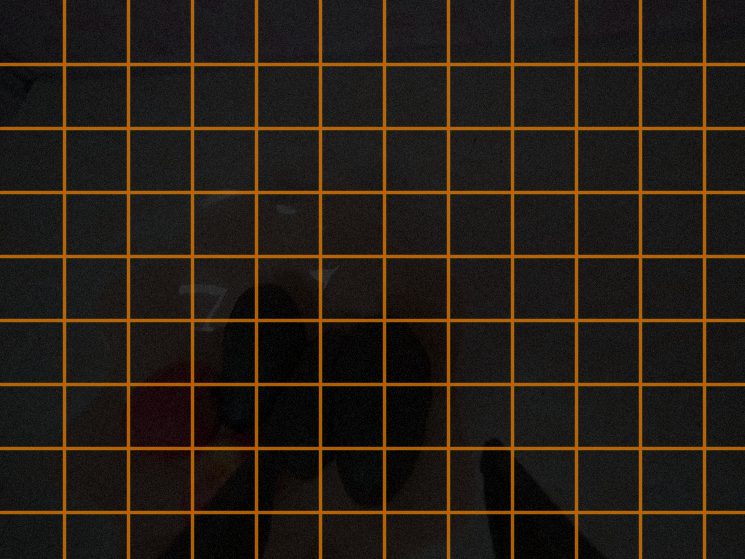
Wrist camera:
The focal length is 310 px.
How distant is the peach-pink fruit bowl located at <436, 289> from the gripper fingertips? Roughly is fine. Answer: From the end effector fingertips to the peach-pink fruit bowl located at <436, 289> it is 4 inches.
